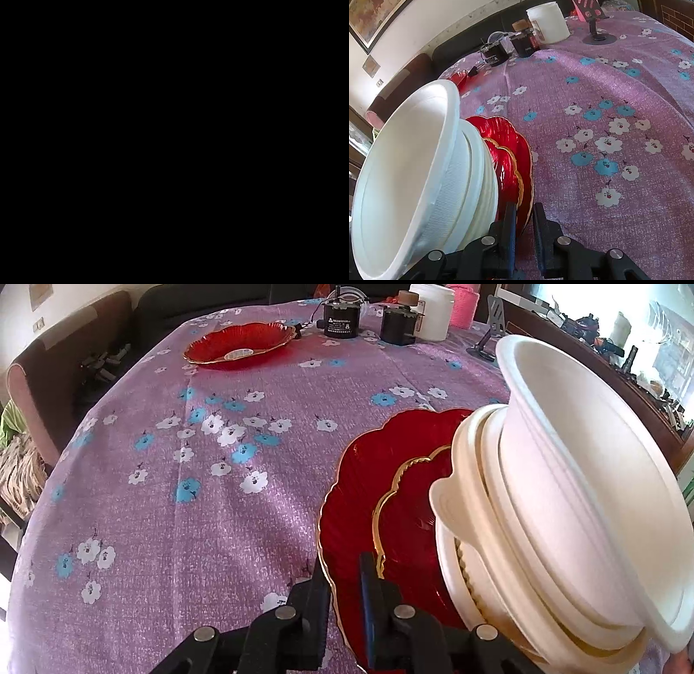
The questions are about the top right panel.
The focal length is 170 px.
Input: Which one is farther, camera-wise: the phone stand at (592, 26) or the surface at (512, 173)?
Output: It's the phone stand at (592, 26).
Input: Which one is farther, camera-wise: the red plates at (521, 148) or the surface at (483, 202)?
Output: It's the red plates at (521, 148).
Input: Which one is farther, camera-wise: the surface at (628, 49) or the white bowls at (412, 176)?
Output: It's the surface at (628, 49).
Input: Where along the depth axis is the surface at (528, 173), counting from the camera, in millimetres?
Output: Maybe 126 mm.
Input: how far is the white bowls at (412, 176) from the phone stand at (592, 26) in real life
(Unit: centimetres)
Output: Roughly 44.2 cm.
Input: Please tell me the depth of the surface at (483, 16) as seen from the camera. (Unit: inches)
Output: About 53.2 in.
